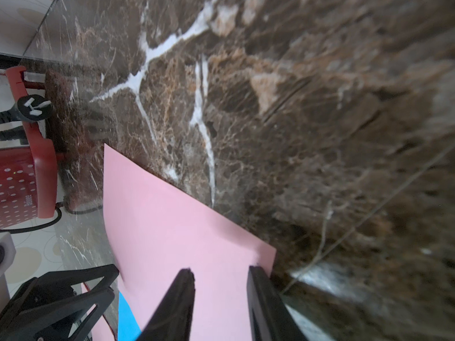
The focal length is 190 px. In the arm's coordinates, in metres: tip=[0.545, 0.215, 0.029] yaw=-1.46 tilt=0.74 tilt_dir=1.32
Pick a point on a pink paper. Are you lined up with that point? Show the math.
Pink paper: at (167, 234)
Spot straight below the gripper: (236, 264)
Gap right in the image ≈ -0.063 m
Gap up in the image ≈ -0.007 m (measured parallel to the ground, though from here the point appears above the landing spot)
Image right, in the arm's axes = (cos(yaw), sin(yaw)) = (cos(-1.46), sin(-1.46)) = (0.111, -0.994)
Image up, in the arm's axes = (-sin(yaw), cos(yaw)) = (0.994, 0.111)
Move = gap right * image right + gap up * image up = -0.063 * (0.111, -0.994) + (-0.007) * (0.994, 0.111) = (-0.014, 0.062) m
Target = tip + move = (0.545, 0.215) + (-0.014, 0.062) = (0.531, 0.277) m
Length of the move = sqrt((-0.014)^2 + 0.062^2) = 0.064 m
Lined up (within 0.02 m)? 0.064 >= 0.02, so no
